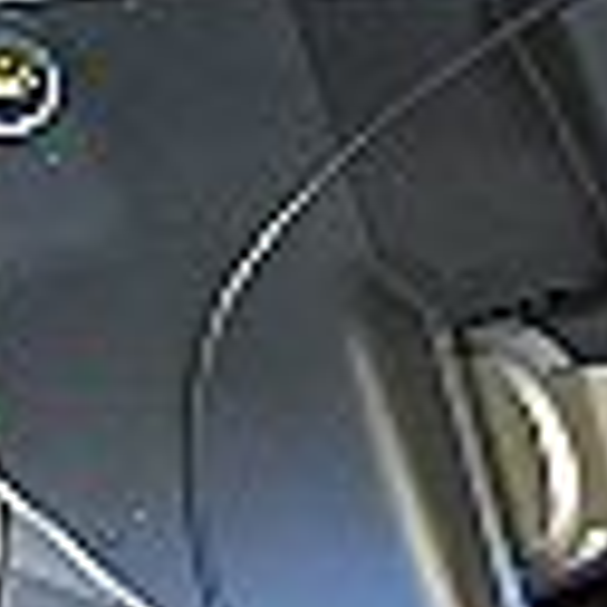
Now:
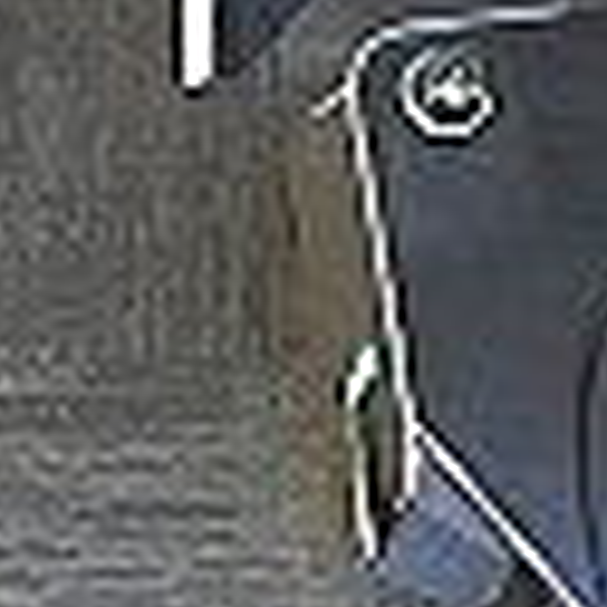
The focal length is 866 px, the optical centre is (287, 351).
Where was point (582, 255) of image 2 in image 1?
[173, 257]
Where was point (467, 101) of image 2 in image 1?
[26, 92]
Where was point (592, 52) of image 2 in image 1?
[176, 24]
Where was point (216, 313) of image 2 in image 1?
out of view
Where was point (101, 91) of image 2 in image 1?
out of view
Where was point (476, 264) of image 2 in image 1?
[52, 281]
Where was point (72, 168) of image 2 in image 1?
out of view
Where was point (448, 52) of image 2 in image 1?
out of view
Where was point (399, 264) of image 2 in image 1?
out of view
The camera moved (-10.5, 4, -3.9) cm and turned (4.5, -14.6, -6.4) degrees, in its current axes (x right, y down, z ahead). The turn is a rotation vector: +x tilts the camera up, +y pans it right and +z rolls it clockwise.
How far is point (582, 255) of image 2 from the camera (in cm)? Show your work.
Same point in image 1: (173, 257)
Lens distortion: small
With the camera's turn undone = (173, 257) rotated by (-4.5, 14.6, 6.4) degrees = (402, 326)
Shift in x = 402 − 582 = -180 px
Pixels from centre = 402 − 287 = 115 px
Depth = (focal length × move right − pixels from centre × move ahead) / shift = (866 × (-10.5) − 115 × (-3.9)) / (-180) = (-9093 − (-448.5)) / (-180) = -8644.5 / (-180) = 48.0 cm
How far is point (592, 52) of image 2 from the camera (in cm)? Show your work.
Same point in image 1: (176, 24)
Lens distortion: small
With the camera's turn undone = (176, 24) rotated by (-4.5, 14.6, 6.4) degrees = (430, 101)
Shift in x = 430 − 592 = -162 px
Pixels from centre = 430 − 287 = 143 px
Depth = (focal length × move right − pixels from centre × move ahead) / shift = (866 × (-10.5) − 143 × (-3.9)) / (-162) = (-9093 − (-557.7)) / (-162) = -8535.3 / (-162) = 52.7 cm
